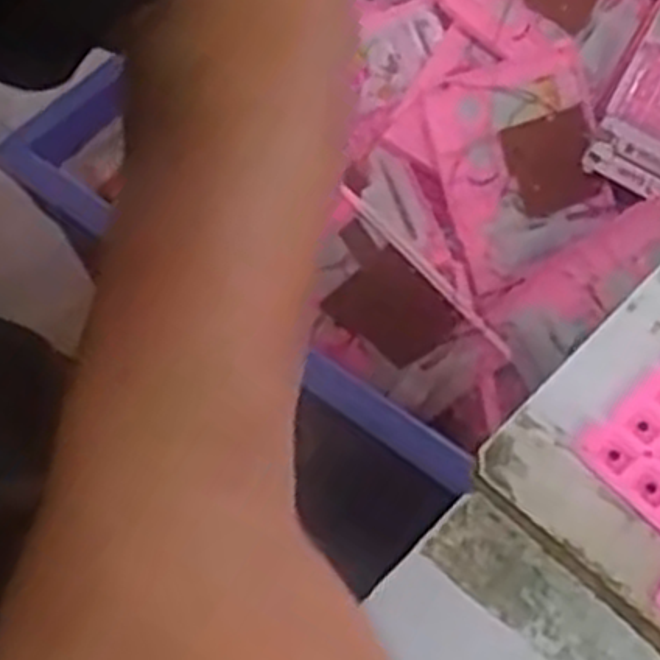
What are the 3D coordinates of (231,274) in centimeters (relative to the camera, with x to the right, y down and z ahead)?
(-2.6, -1.6, 30.8)

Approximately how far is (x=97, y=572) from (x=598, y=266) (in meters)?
0.602

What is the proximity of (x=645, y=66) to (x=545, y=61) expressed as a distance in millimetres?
78

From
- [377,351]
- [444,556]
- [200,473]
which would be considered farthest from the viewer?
[377,351]

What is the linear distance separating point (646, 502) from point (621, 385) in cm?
4.2

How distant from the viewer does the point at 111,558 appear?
0.849ft

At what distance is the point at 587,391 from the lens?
0.359 metres

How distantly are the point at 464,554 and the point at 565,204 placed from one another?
0.513 meters

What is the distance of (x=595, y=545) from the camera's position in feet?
1.093

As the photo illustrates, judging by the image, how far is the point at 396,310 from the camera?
2.478 feet

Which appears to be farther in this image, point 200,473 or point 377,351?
point 377,351

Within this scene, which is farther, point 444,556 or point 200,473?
point 444,556

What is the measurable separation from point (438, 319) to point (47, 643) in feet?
1.676

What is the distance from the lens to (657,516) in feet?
1.082

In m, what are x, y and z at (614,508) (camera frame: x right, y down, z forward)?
(0.088, 0.055, 0.340)

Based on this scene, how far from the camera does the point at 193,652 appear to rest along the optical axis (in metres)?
0.247

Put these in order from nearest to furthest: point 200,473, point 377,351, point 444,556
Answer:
point 200,473
point 444,556
point 377,351

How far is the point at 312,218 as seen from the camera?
327mm

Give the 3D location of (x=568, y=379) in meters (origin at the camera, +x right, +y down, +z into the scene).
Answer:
(0.080, 0.016, 0.363)

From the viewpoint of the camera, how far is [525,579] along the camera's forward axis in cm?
34.6

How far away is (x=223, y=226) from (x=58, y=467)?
81mm

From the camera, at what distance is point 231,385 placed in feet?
0.954

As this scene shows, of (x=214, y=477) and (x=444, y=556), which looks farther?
(x=444, y=556)
